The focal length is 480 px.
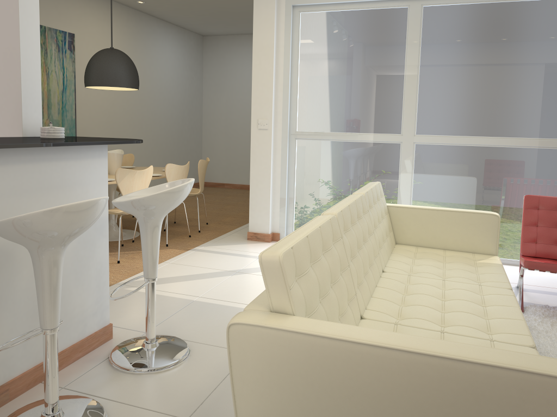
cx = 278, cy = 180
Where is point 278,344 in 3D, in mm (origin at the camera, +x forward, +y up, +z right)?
(1382, -473, -1)

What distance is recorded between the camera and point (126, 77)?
5.30 metres

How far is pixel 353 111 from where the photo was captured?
205 inches

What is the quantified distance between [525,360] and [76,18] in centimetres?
703

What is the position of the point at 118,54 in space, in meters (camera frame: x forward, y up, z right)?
(5.33, 1.39, -1.77)

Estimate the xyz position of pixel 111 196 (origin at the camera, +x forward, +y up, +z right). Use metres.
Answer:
(5.60, -0.19, -1.94)

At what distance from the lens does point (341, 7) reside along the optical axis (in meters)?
5.14

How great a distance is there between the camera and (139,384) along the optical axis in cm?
244

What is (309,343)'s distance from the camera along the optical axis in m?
1.35

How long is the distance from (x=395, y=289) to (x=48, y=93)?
5.44 m

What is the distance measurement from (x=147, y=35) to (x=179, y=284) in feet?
18.5

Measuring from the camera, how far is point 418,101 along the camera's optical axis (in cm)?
499

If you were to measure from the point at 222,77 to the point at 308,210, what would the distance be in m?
5.44

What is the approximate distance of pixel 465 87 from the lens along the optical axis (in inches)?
190

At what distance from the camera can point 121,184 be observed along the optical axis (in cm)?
452

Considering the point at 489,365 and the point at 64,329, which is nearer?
the point at 489,365

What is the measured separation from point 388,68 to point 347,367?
13.8 ft

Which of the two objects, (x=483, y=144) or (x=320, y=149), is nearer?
(x=483, y=144)

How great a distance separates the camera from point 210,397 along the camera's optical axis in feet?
7.65

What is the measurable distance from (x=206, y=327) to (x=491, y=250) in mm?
2076

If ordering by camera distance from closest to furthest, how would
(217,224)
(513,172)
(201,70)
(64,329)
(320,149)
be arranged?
1. (64,329)
2. (513,172)
3. (320,149)
4. (217,224)
5. (201,70)

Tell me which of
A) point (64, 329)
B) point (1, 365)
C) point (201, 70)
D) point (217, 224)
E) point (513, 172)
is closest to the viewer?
point (1, 365)

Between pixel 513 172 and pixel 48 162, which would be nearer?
pixel 48 162
